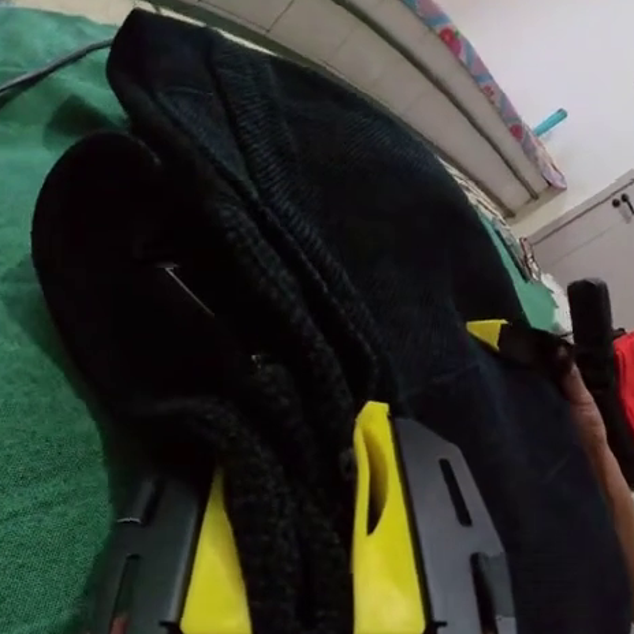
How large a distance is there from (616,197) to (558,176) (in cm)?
46.4

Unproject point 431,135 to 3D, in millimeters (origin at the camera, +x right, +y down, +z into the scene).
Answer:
(546, -909, 1791)

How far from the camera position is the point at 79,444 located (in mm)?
132

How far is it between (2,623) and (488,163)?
257.1cm

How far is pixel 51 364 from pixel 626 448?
1.142 meters

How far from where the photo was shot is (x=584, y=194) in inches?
97.47

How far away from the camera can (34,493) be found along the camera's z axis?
0.111 meters

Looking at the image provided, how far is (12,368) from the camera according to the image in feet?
0.431

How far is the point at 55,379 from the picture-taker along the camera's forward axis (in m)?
0.141

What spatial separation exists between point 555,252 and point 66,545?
3.223 metres

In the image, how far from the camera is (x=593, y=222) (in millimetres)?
2437

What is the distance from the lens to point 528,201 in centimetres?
275.2

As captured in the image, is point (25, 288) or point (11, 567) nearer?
point (11, 567)

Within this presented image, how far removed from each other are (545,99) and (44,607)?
3.707 metres

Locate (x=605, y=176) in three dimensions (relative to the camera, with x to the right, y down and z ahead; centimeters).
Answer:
(209.3, -116.1, 235.2)

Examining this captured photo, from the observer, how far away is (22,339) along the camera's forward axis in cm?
14.1

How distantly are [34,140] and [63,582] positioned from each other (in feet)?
0.869

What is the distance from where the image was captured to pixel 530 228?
9.079 ft

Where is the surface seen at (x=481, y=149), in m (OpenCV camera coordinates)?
(0.903, -0.977, 2.006)
